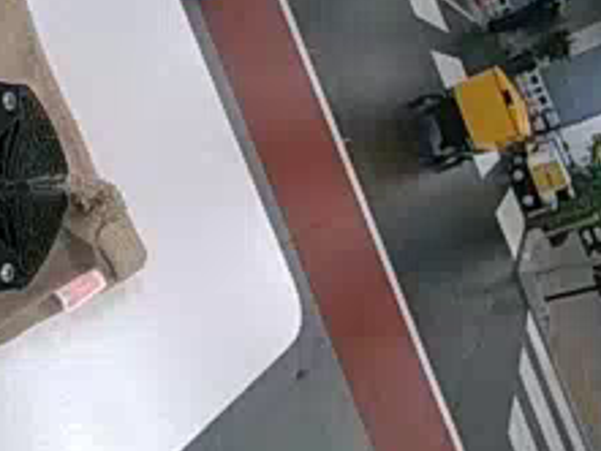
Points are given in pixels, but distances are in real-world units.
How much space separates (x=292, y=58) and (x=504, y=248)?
4.10 meters

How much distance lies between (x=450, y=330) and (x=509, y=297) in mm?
2192

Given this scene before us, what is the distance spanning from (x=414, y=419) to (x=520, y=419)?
6.646 feet

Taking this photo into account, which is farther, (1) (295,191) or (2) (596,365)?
(2) (596,365)

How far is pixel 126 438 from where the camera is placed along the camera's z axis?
31.4 cm

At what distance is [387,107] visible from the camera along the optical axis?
4.13m

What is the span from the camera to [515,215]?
7484 mm

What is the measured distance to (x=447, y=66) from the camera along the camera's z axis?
23.202ft

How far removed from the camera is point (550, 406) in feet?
17.88

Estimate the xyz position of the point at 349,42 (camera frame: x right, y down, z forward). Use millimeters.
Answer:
(317, -1214, 3843)

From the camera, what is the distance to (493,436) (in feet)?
12.30

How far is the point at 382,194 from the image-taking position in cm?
339.0

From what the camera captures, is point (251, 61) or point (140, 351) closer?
point (140, 351)

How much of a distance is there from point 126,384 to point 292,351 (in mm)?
1741

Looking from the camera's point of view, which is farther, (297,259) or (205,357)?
(297,259)

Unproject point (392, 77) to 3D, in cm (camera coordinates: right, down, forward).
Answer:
(71.4, -116.4, 459.8)

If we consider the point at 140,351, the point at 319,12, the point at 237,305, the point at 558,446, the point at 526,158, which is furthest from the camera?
the point at 526,158

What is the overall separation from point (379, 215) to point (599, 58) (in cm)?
1270.0

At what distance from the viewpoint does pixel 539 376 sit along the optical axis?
5437 mm

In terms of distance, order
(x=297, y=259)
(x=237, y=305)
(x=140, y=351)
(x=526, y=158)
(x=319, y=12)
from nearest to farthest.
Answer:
(x=140, y=351) → (x=237, y=305) → (x=297, y=259) → (x=319, y=12) → (x=526, y=158)

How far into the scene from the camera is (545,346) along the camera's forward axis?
616.3cm

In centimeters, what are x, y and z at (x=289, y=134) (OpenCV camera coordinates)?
(-5.2, -39.9, 255.6)

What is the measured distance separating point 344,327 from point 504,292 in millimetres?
3480
